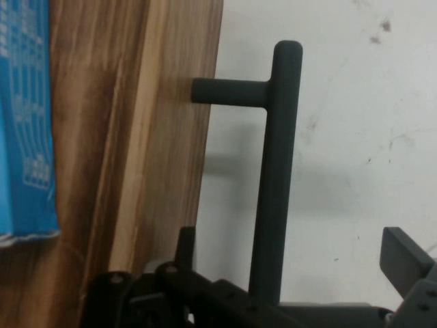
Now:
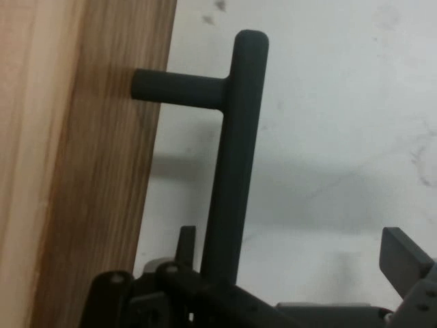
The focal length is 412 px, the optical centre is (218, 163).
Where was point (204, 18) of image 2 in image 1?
[372, 39]
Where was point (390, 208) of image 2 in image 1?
out of view
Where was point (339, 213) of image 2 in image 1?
out of view
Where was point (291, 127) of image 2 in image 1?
out of view
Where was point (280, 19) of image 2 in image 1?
out of view
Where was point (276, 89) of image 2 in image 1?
out of view
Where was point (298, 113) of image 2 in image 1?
out of view
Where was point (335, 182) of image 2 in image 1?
out of view
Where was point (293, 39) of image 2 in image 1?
out of view
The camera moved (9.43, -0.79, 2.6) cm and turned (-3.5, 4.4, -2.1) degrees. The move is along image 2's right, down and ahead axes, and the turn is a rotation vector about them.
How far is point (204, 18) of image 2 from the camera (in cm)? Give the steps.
In image 1: (372, 39)
Lens distortion: small
Without the rotation = (372, 39) rotated by (3.5, -4.4, 2.1) degrees = (344, 20)
Shift in x = 344 - 204 = 140 px
Pixels from centre = 344 - 218 = 126 px
Depth = (focal length * move right - pixels from centre * move ahead) / shift = (412 * 9.43 - 126 * 2.6) / 140 = (3885.16 - 327.6) / 140 = 3557.56 / 140 = 25.4 cm
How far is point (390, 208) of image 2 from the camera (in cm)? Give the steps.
In image 1: out of view, so can't triangulate
Depth by eye ~ 23.2 cm
